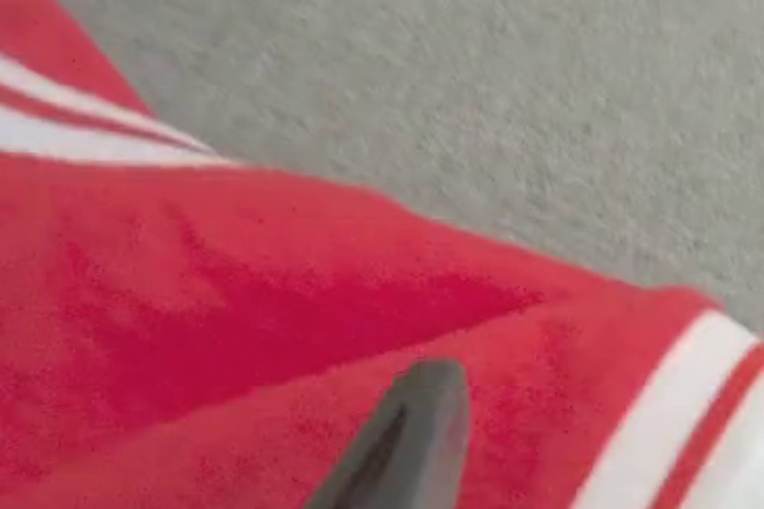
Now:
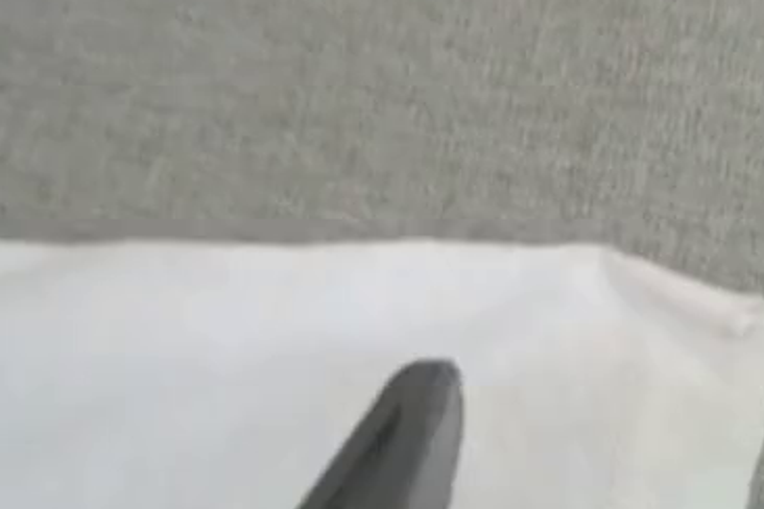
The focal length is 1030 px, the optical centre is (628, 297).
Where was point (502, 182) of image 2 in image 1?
[135, 47]
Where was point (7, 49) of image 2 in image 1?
out of view
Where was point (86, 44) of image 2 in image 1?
out of view
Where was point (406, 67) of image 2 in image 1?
out of view
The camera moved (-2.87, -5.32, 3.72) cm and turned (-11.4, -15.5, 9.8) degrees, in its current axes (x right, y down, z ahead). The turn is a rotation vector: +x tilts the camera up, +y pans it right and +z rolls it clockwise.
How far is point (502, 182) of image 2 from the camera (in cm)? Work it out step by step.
Match in image 1: (135, 47)
Lens distortion: small
With the camera's turn undone = (135, 47) rotated by (11.4, 15.5, -9.8) degrees = (376, -85)
Shift in y = -85 - 182 = -267 px
Pixels from centre = -85 - 297 = -382 px
Depth = (focal length * move down - pixels from centre * move ahead) / shift = (1030 * (-5.32) - (-382) * 3.72) / (-267) = (-5479.6 - (-1421.04)) / (-267) = -4058.56 / (-267) = 15.2 cm
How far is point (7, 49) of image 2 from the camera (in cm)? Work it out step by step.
Match in image 1: out of view, so can't triangulate
Depth: about 15.1 cm
